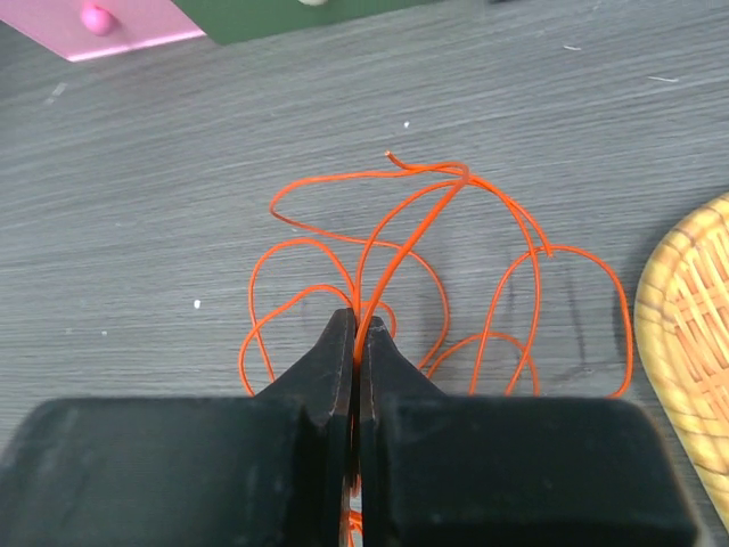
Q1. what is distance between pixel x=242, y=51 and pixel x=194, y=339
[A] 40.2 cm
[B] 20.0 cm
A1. B

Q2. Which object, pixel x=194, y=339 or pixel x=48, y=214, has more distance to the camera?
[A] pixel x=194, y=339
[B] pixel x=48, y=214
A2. B

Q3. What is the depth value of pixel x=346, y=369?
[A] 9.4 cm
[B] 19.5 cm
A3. A

